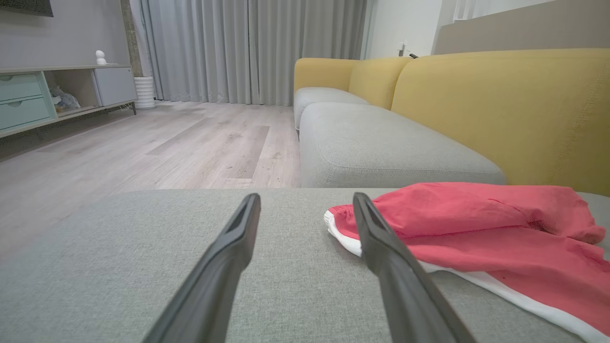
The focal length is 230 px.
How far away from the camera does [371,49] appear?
2.825 meters

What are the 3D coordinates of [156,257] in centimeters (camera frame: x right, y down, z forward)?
(-15.2, 7.8, 23.5)

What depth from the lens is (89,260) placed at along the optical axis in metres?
0.227

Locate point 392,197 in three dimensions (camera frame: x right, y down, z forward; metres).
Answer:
(0.101, 0.019, 0.267)

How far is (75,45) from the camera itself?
2.007 m

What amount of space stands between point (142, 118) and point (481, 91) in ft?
9.094

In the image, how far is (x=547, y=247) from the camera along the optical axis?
254 millimetres

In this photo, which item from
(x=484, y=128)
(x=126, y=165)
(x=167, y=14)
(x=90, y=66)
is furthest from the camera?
(x=167, y=14)

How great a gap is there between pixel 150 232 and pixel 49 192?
1223mm

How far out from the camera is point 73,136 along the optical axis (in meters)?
1.711

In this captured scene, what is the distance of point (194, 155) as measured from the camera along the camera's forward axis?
150.3 cm

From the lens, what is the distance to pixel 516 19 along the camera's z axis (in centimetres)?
98.7

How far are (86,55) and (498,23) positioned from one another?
326.4 centimetres

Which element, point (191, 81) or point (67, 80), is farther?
point (191, 81)

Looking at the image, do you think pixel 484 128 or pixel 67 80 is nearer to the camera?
pixel 484 128

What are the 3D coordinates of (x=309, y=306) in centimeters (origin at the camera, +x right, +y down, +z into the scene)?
(0.4, 10.4, 19.3)

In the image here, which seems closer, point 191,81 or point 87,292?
point 87,292

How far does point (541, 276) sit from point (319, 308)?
207 millimetres

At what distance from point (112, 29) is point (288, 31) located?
204.2cm

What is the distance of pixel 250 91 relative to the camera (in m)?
3.424

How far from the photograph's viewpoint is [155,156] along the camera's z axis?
4.797ft

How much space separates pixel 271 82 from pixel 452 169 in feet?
10.573

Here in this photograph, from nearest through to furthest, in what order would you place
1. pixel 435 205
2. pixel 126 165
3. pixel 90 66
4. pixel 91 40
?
1. pixel 435 205
2. pixel 126 165
3. pixel 90 66
4. pixel 91 40
